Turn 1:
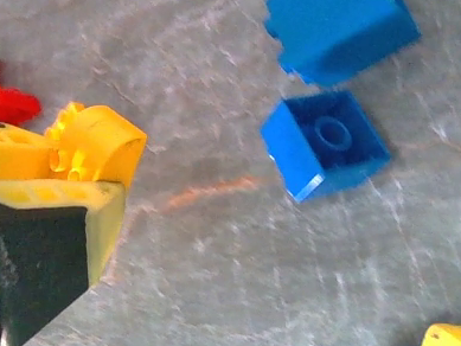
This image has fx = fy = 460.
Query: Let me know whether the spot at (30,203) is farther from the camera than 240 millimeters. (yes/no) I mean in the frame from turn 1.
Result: no
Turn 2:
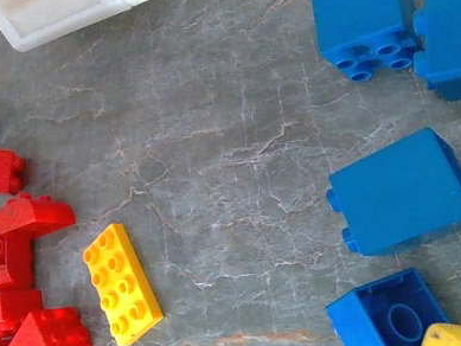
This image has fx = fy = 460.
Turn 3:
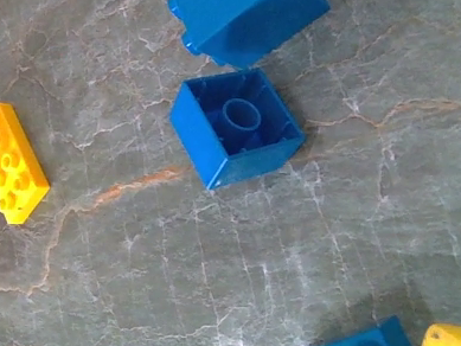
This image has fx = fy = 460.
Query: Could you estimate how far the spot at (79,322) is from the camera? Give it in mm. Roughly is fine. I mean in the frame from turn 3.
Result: 219 millimeters
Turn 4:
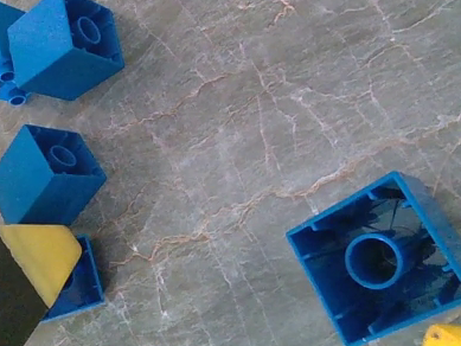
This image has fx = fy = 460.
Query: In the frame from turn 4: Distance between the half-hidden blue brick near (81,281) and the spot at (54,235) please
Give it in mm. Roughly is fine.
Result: 30 millimeters
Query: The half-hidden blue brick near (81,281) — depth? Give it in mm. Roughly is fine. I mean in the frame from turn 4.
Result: 204 millimeters
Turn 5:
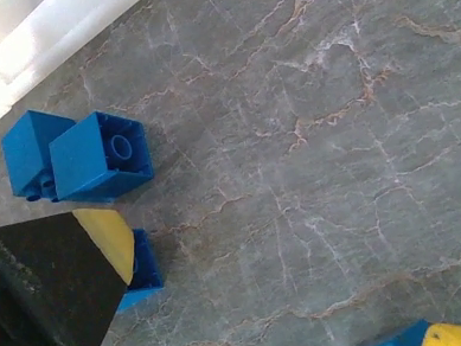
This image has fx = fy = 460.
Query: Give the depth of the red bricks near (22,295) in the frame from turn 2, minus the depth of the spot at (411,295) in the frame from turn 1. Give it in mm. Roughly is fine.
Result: 137 millimeters
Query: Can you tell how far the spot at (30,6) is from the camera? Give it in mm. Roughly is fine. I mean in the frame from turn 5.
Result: 300 millimeters
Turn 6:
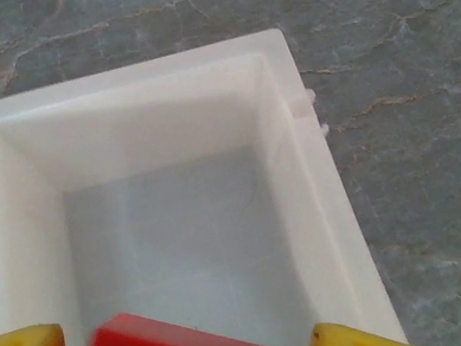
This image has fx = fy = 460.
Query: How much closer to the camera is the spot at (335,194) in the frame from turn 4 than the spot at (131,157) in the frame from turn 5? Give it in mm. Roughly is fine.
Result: 70 millimeters
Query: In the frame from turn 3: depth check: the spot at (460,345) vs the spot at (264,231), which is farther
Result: the spot at (264,231)
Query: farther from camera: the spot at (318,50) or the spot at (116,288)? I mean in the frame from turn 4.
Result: the spot at (116,288)
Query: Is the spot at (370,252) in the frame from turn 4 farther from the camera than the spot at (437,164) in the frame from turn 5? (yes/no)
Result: no
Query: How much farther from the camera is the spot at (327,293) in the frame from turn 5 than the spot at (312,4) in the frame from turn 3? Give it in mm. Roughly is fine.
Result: 25 millimeters
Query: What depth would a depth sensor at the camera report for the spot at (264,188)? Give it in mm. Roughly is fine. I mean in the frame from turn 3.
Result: 171 millimeters
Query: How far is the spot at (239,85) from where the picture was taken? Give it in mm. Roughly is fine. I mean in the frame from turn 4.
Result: 181 millimeters
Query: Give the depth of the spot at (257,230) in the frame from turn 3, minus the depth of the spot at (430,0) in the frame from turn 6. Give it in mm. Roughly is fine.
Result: -102 millimeters
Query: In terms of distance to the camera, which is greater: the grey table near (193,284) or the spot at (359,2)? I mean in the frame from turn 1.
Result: the grey table near (193,284)
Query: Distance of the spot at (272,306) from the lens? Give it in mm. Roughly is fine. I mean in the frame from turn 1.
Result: 195 millimeters
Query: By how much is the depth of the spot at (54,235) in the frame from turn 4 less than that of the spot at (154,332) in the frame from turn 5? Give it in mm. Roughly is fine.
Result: 37 millimeters
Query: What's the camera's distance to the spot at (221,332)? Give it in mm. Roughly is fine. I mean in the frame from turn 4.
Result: 178 millimeters
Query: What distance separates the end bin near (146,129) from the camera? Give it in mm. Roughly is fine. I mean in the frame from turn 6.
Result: 190 millimeters
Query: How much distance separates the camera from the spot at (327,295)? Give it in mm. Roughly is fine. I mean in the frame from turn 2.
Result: 203 millimeters
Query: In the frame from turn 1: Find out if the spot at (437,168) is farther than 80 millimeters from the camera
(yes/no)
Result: yes
